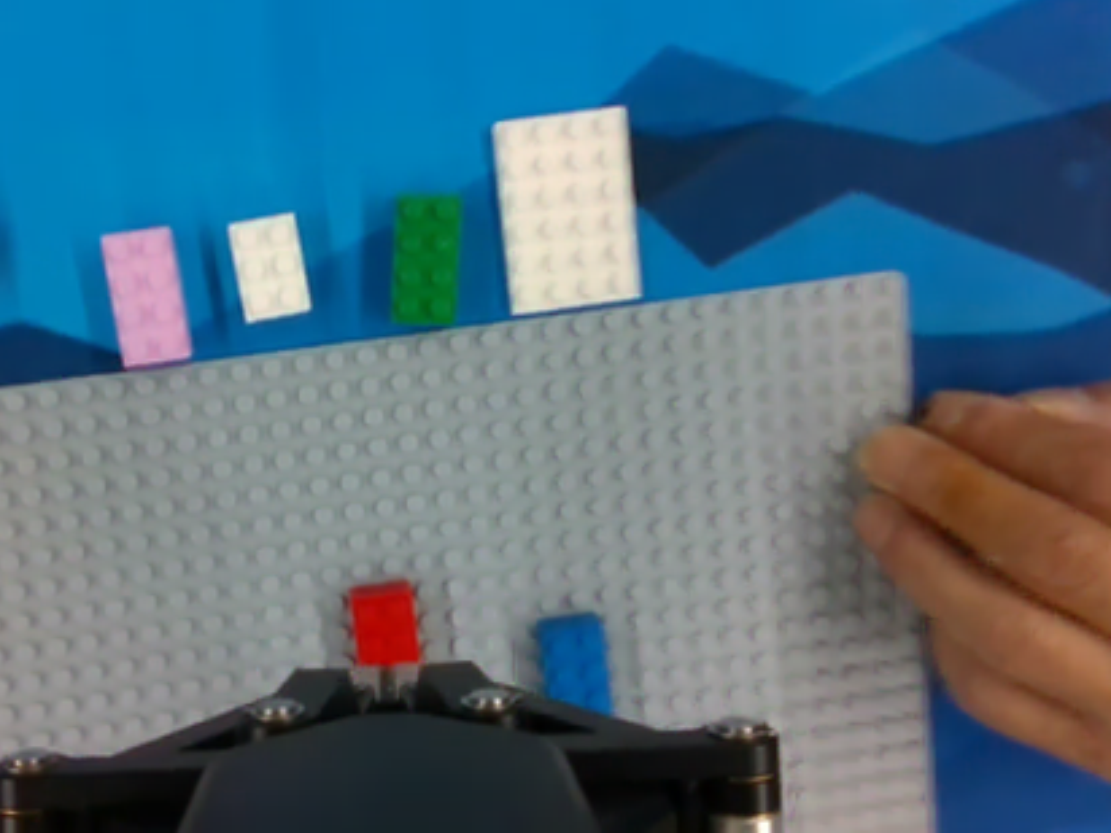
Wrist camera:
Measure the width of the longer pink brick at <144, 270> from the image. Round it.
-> 2 centimeters.
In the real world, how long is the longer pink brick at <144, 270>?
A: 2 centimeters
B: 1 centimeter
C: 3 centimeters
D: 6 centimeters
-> C
